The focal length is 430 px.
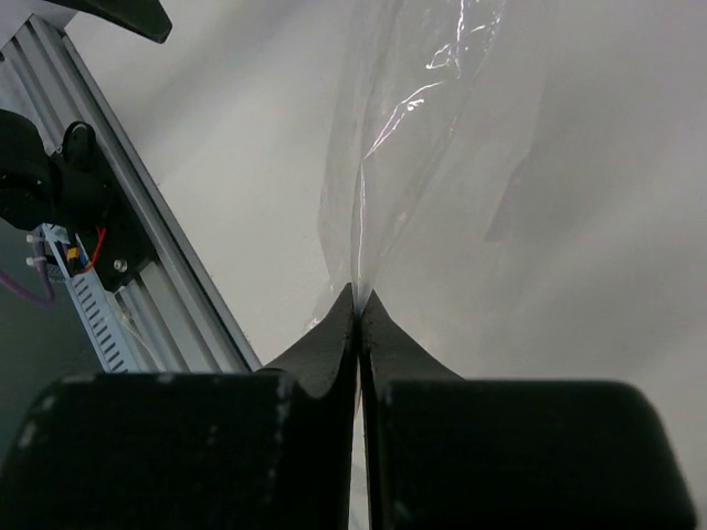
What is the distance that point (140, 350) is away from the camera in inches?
17.16

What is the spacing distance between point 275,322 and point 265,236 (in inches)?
3.35

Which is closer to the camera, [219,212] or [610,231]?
[610,231]

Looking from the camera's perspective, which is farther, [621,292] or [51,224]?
[51,224]

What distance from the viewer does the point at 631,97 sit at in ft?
1.078

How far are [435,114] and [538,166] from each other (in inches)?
3.96

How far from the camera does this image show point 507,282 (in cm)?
33.9

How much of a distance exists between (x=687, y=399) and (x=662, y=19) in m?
0.285

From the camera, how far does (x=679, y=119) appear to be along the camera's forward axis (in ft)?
1.044

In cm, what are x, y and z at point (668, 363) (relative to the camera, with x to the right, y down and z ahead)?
(21.9, 7.3, 29.4)

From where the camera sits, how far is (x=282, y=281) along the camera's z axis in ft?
1.330

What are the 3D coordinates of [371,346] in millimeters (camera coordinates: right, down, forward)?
(4, 19, 95)

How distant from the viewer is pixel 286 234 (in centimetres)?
41.2

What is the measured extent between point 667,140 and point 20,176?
0.525 m

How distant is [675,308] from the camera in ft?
0.979

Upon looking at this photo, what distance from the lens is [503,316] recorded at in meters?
0.335

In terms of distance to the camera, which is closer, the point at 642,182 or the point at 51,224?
the point at 642,182

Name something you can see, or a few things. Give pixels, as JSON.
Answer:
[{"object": "clear floppy plastic bag", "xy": [420, 144]}]
